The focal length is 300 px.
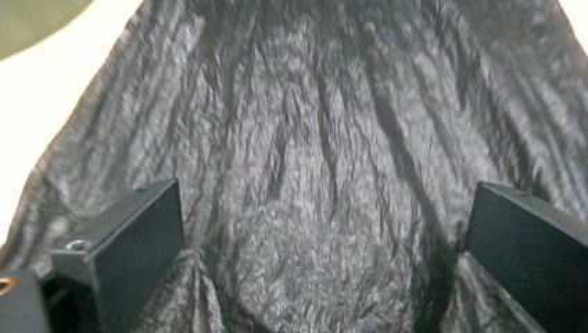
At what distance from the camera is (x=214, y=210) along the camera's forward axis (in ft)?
0.353

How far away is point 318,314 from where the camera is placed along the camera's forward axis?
0.310ft

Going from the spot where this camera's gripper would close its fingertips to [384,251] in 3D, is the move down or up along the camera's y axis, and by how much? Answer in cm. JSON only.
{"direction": "down", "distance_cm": 2.2}

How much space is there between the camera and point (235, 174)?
113 mm

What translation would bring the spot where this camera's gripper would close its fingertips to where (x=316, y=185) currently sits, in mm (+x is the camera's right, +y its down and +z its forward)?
(0, 0, -1)

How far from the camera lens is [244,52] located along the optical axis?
0.458 feet

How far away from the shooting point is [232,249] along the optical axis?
0.101 m

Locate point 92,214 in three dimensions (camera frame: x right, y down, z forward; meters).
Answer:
(-0.063, 0.015, 0.093)

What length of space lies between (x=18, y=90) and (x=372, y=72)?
6.10 inches

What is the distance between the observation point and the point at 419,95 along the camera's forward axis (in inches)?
4.98

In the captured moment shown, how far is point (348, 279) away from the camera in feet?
0.320

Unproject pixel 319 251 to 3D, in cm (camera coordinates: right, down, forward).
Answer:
(0.9, 2.9, 10.1)

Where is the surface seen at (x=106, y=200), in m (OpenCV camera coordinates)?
(-0.063, 0.012, 0.101)

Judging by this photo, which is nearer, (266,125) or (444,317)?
(444,317)

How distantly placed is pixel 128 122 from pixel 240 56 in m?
0.056

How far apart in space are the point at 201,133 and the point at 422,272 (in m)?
0.094

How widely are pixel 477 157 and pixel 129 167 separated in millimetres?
132

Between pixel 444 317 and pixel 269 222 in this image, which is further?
pixel 269 222

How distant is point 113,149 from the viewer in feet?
0.380

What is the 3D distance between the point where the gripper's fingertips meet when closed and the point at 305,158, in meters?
0.011

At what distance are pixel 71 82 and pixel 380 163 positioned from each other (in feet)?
0.452

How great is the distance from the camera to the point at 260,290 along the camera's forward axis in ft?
0.316

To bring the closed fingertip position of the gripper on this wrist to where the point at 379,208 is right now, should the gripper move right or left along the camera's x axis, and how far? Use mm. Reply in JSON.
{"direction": "right", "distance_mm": 21}

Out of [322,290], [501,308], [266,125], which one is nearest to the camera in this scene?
[501,308]

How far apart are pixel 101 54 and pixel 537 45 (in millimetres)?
199

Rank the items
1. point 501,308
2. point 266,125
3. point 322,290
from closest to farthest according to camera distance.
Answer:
point 501,308 < point 322,290 < point 266,125

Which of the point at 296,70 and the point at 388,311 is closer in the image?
the point at 388,311
